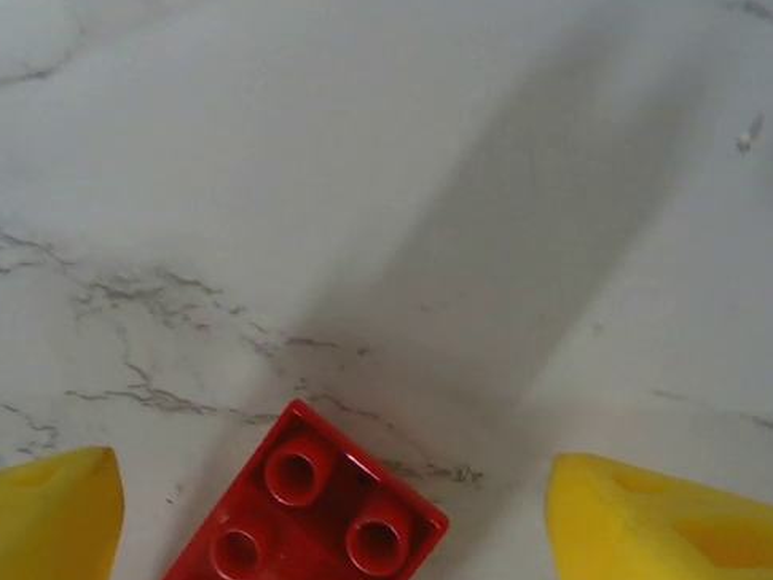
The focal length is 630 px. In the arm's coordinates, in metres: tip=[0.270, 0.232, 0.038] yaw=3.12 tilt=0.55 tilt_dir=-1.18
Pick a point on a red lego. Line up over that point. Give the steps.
Red lego: at (316, 536)
Going straight down, the gripper lands at: (346, 471)
Error right in the image ~ -0.005 m
Error up in the image ~ -0.010 m
Image right, in the arm's axes = (cos(yaw), sin(yaw)) = (cos(3.12), sin(3.12)) = (-1.000, 0.022)
Image up, in the arm's axes = (-sin(yaw), cos(yaw)) = (-0.022, -1.000)
Move = error right * image right + error up * image up = -0.005 * (-1.000, 0.022) + (-0.010) * (-0.022, -1.000) = (0.005, 0.010) m
New position = tip + move = (0.270, 0.232) + (0.005, 0.010) = (0.275, 0.242) m
Length of the move = sqrt(0.005**2 + 0.010**2) = 0.011 m
Lined up before moving (within 0.02 m)? 0.011 < 0.02, so yes
